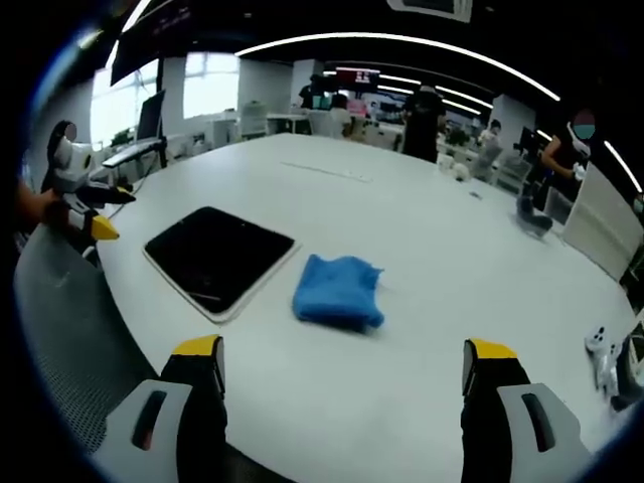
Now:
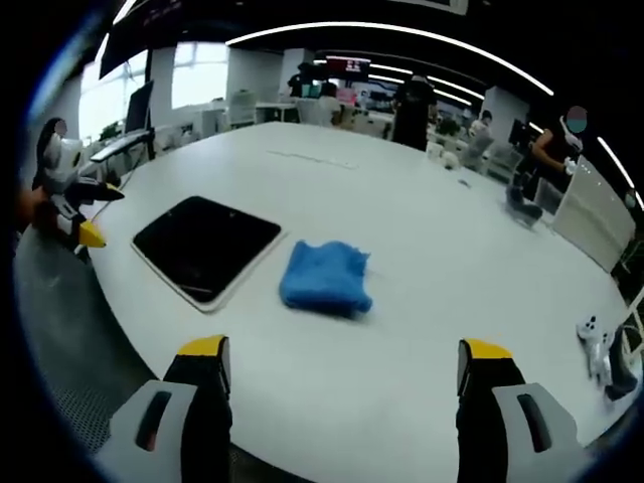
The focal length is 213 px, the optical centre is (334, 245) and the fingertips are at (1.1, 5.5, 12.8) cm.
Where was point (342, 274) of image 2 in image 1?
[354, 288]
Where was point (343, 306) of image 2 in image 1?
[355, 320]
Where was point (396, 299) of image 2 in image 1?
[408, 313]
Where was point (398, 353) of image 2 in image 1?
[408, 367]
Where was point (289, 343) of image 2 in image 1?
[300, 356]
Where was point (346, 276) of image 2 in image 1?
[359, 290]
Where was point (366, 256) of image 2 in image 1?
[379, 271]
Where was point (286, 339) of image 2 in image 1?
[297, 352]
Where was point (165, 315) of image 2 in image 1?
[175, 322]
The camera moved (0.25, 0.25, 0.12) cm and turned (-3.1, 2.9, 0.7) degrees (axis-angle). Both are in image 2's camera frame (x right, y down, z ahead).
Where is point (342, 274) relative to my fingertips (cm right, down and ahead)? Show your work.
In image 1: (354, 288)
Lens distortion: small
Corrected for the turn = (354, 288) rotated by (3.1, -2.9, -0.7) degrees = (343, 276)
Disparity in y = 276 - 274 = 2 px, too small to triangulate
Depth by eye ≈ 21.4 cm
Right of the camera = (x - centre x) × depth / focal length = (342 - 334) × 21.4 / 213 = 0.8 cm
Down from the camera = (y - centre y) × depth / focal length = (274 - 245) × 21.4 / 213 = 2.9 cm
Offset = (right, down, depth) - fingertips = (0.8, 2.9, 21.4) - (1.1, 5.5, 12.8) = (-0.3, -2.6, 8.6) cm
Between the fingers? no
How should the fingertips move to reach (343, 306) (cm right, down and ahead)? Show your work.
In image 1: (355, 320)
Lens distortion: small
Corrected for the turn = (355, 320) rotated by (3.1, -2.9, -0.7) degrees = (345, 307)
Disparity in x = 345 - 343 = 2 px, too small to triangulate
Depth by eye ≈ 19.4 cm
Right of the camera = (x - centre x) × depth / focal length = (343 - 334) × 19.4 / 213 = 0.8 cm
Down from the camera = (y - centre y) × depth / focal length = (306 - 245) × 19.4 / 213 = 5.6 cm
Offset = (right, down, depth) - fingertips = (0.8, 5.6, 19.4) - (1.1, 5.5, 12.8) = (-0.3, 0.1, 6.6) cm
Between the fingers? no
